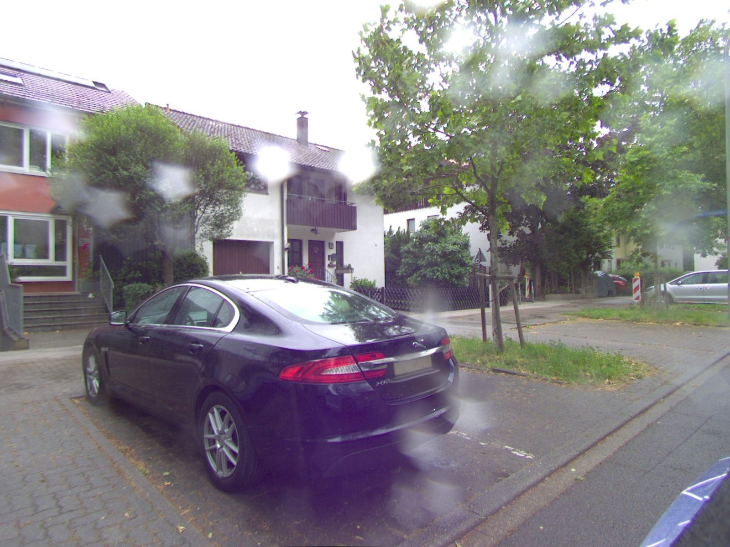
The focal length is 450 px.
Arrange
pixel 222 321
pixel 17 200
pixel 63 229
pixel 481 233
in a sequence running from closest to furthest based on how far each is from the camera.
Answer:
pixel 222 321 < pixel 17 200 < pixel 63 229 < pixel 481 233

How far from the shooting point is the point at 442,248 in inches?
768

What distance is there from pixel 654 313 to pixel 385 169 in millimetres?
12032

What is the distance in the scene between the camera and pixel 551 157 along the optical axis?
381 inches

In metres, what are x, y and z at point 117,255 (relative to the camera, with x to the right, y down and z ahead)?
(-7.40, -0.51, 13.05)

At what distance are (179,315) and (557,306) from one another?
19.1m

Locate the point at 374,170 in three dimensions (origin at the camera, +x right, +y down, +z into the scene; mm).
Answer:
(155, -1806, 8215)

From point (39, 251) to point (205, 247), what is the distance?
16.5 feet

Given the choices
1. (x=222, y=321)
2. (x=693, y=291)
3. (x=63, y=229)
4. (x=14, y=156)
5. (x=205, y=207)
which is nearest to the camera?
(x=222, y=321)

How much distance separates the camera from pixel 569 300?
23726mm

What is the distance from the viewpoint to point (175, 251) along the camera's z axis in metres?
12.9

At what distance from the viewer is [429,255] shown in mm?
19363

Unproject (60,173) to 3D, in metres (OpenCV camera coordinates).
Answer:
(-7.18, -2.28, 10.18)

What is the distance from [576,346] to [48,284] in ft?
48.9

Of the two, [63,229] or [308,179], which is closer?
[63,229]

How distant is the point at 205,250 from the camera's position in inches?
590

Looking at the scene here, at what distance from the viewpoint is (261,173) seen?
16736 mm

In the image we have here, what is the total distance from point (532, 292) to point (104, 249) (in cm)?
2096

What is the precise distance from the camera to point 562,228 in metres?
26.3

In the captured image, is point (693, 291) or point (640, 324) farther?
point (693, 291)

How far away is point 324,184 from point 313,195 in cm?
75

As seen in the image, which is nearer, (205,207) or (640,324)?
(205,207)

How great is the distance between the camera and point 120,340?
14.7ft
